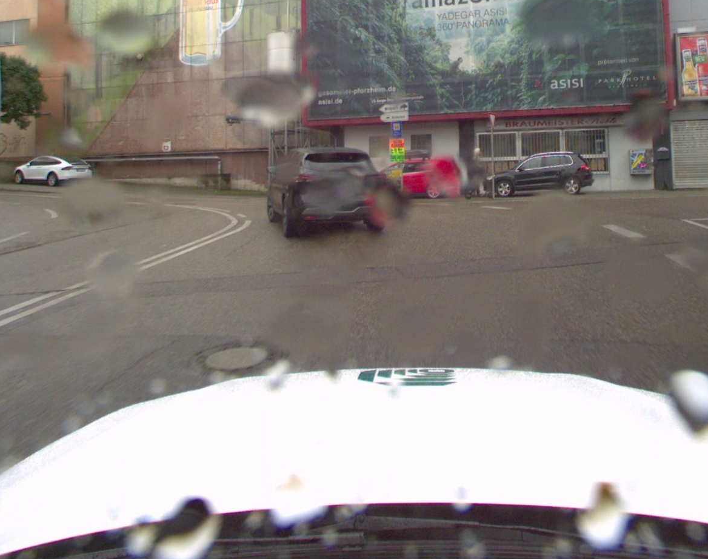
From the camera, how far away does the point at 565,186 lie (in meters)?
22.0

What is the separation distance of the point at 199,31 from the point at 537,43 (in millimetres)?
23780

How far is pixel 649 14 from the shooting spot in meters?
21.2

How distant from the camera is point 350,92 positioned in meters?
25.7

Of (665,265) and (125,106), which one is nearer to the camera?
(665,265)

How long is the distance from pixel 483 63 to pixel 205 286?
20.2 m

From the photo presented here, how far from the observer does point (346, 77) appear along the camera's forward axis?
25.6 meters

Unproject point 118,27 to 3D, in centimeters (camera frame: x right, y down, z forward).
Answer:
(-1591, -1670, 3849)

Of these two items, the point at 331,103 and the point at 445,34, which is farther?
the point at 331,103

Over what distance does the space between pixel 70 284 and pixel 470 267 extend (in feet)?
15.9

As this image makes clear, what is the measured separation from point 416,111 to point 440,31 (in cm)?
363

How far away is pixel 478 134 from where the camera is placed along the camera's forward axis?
996 inches

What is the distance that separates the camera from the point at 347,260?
8193 millimetres

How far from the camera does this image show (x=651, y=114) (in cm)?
2279

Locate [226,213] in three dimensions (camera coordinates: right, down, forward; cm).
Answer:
(-337, -180, 1614)

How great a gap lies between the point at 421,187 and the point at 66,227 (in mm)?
14406

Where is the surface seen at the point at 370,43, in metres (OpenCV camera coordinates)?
(0.78, -10.37, 25.07)

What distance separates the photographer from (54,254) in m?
9.78

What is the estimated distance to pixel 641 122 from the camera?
2272 centimetres

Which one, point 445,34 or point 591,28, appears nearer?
point 591,28

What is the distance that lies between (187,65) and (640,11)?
28.1 metres

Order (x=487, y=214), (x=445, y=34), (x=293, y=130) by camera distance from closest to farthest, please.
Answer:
(x=487, y=214)
(x=445, y=34)
(x=293, y=130)

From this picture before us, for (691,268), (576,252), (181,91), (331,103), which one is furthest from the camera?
(181,91)
